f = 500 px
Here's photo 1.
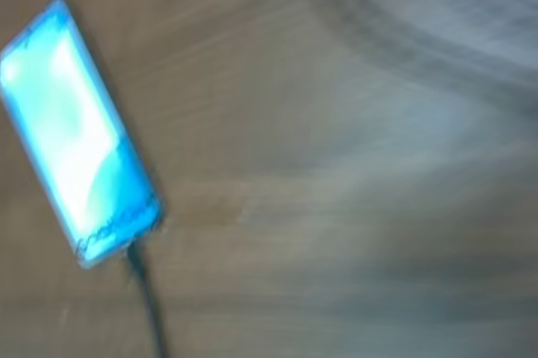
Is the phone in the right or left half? Left.
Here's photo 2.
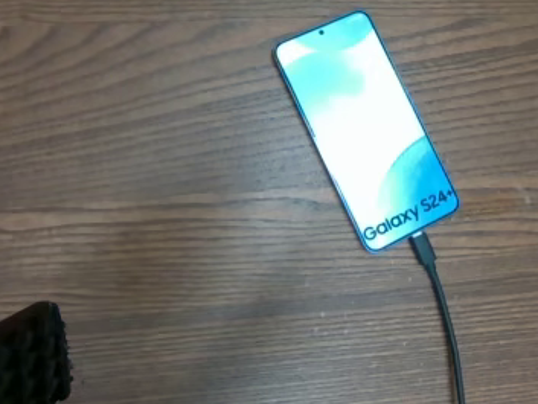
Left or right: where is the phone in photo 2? Right.
